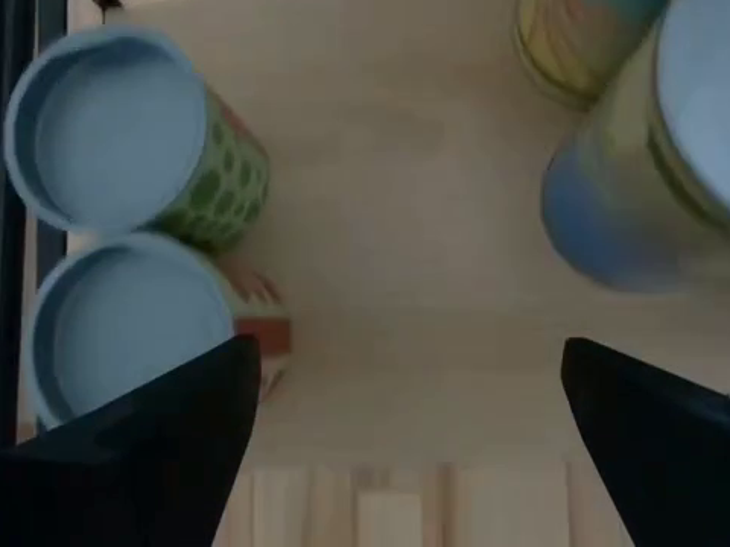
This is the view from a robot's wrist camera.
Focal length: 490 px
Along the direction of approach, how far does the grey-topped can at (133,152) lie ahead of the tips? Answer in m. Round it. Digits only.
0.05

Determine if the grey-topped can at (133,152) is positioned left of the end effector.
Yep.

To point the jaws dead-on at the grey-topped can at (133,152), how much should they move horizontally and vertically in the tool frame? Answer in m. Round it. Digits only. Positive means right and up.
(-0.08, 0.04)

